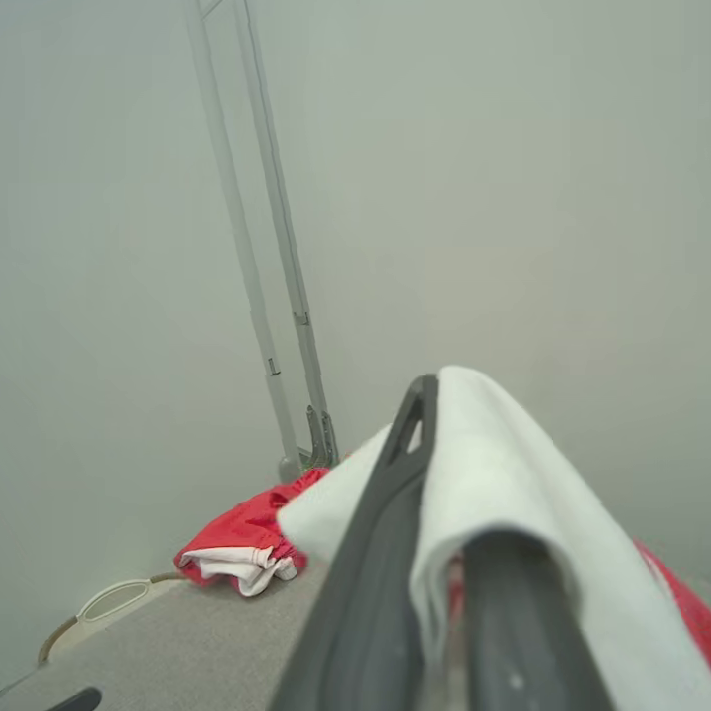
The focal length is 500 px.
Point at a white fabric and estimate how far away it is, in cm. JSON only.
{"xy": [245, 562], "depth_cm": 47.4}
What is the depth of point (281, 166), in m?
1.118
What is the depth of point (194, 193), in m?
0.894
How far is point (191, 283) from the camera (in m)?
0.895
